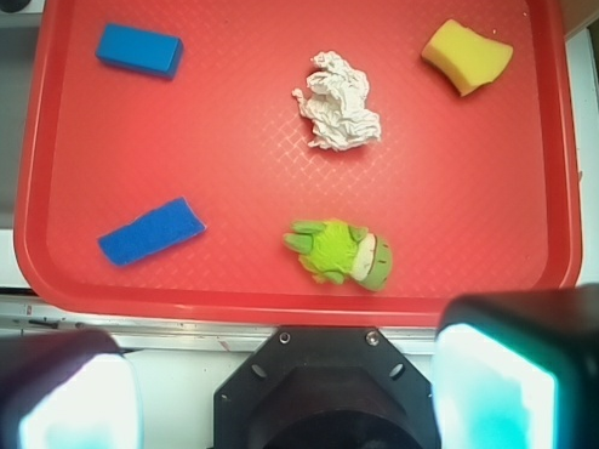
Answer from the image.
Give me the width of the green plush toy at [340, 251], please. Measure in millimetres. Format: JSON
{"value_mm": 41}
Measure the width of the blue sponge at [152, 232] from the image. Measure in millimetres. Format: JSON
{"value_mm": 28}
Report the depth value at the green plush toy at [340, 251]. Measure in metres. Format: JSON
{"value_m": 0.260}
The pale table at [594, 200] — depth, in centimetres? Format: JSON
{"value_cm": 29.7}
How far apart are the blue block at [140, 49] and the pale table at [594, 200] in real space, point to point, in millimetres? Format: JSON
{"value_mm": 366}
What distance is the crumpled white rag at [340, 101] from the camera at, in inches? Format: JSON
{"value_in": 10.9}
